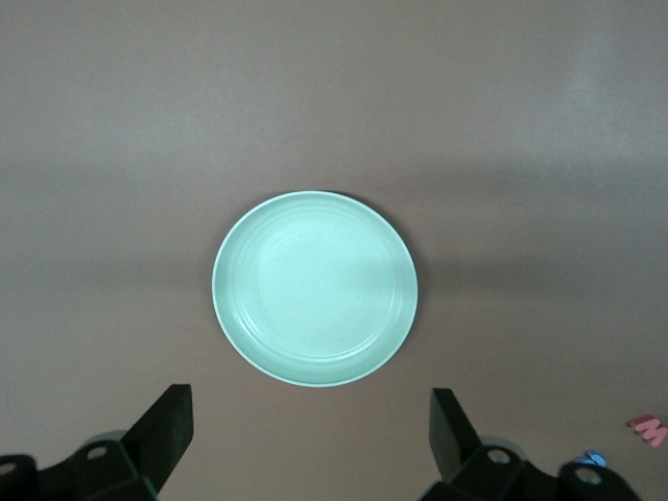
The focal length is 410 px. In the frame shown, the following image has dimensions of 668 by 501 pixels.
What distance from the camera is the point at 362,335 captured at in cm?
41.8

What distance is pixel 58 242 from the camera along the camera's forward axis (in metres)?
0.418

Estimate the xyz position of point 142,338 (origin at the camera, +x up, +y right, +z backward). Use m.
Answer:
(-0.092, -0.213, -0.441)

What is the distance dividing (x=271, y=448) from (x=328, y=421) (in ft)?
0.251

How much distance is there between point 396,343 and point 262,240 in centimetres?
16.7

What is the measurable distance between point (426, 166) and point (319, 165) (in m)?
0.101

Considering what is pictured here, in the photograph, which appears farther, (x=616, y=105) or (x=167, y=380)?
(x=167, y=380)

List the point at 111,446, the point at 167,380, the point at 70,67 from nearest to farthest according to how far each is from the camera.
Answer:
the point at 111,446 → the point at 70,67 → the point at 167,380

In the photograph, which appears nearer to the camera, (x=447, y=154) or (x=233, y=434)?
(x=447, y=154)

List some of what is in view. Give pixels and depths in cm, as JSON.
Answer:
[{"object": "empty green plate", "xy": [314, 287], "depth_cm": 41.1}]

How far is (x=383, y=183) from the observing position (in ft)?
1.275

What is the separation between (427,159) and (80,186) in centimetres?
34.3

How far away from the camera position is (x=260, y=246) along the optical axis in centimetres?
40.0

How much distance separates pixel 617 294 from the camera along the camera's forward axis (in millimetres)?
405

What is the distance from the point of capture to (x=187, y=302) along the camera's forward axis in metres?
0.428

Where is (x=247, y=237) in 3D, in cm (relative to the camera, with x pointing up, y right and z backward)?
(1.7, -8.7, -39.3)

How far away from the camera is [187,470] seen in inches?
18.93

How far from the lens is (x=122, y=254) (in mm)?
418
